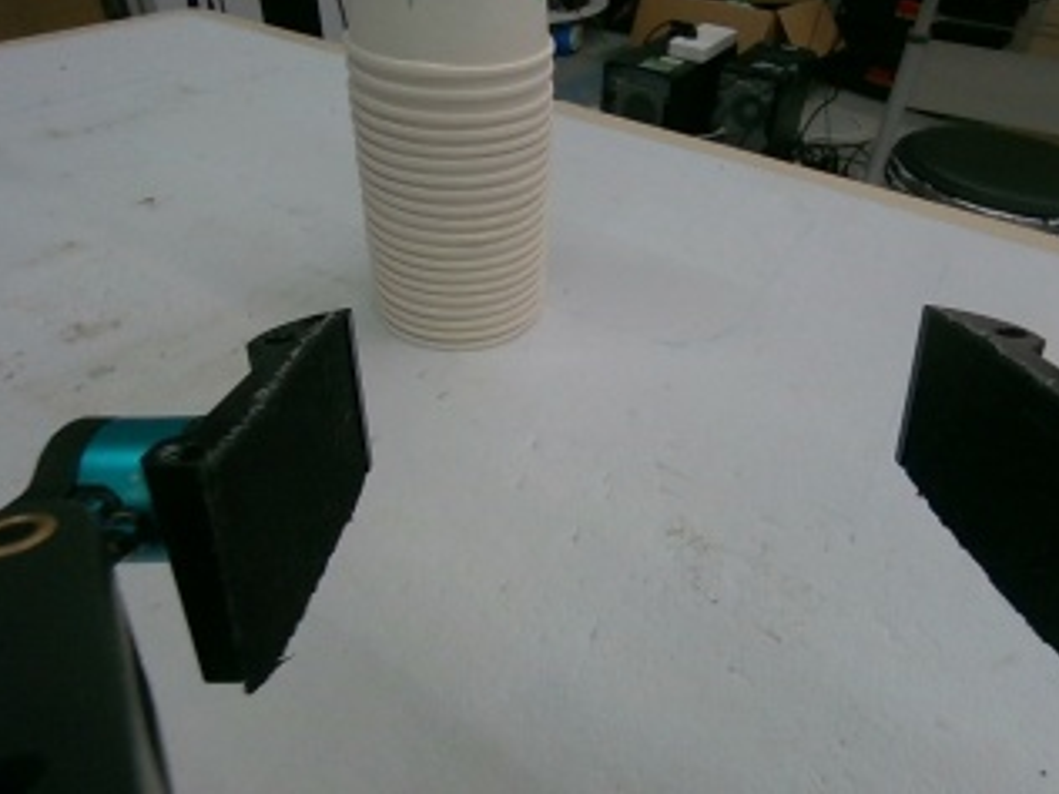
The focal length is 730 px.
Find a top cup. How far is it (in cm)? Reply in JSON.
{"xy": [450, 28], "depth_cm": 21.9}
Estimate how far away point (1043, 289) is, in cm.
35.6
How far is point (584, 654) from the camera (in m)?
0.19
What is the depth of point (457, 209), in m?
0.25
